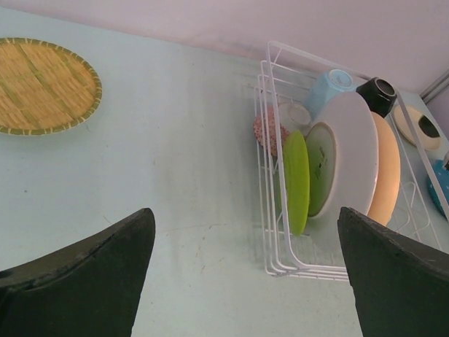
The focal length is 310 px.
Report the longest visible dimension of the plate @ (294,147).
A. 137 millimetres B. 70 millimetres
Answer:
A. 137 millimetres
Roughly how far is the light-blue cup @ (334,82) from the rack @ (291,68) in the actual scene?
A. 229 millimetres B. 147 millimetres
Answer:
A. 229 millimetres
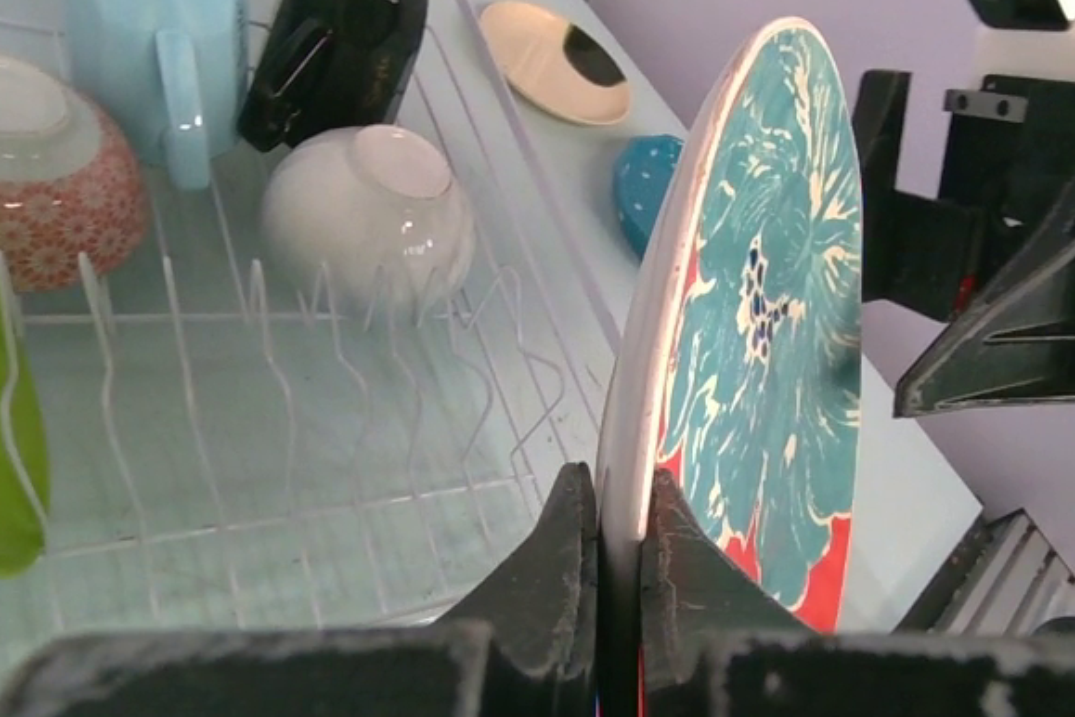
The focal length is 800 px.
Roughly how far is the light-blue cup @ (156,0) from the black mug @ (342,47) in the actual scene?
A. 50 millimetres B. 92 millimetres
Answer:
B. 92 millimetres
